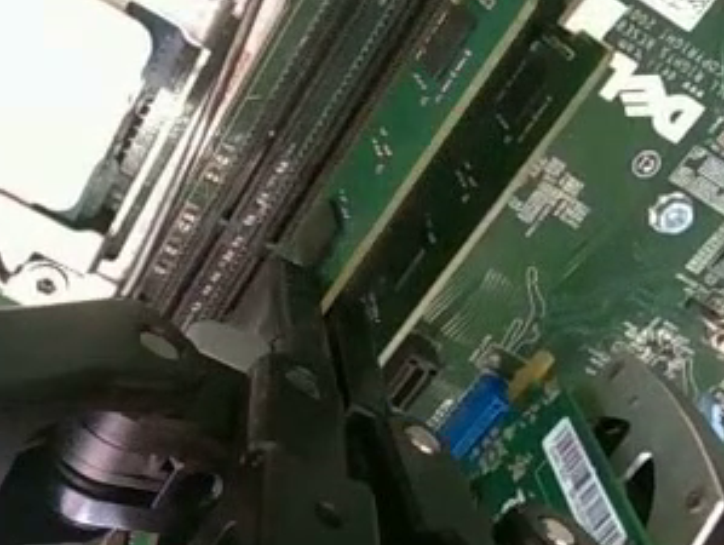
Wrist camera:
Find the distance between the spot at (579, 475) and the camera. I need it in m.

0.165m

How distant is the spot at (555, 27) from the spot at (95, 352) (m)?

0.095m

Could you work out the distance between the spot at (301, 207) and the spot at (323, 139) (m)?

0.014m

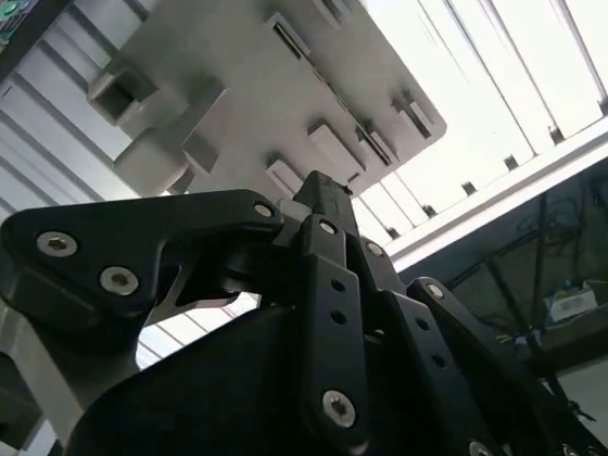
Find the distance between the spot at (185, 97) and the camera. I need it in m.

0.340m

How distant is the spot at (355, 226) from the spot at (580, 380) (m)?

1.915m

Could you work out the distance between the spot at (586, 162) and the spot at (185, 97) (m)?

0.341m

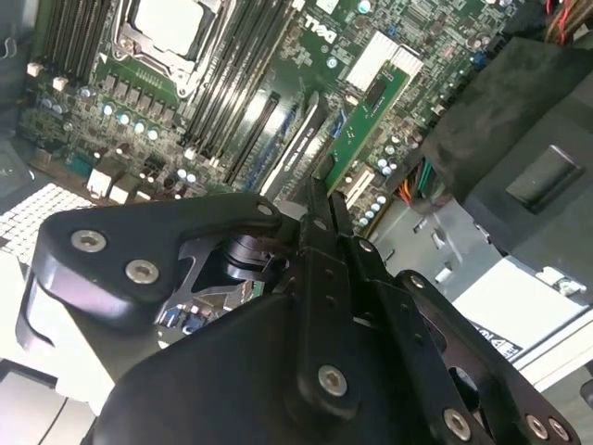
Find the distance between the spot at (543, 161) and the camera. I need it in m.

0.187m

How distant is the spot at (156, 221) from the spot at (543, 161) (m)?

0.191m

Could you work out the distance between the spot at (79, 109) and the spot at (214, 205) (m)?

0.279m

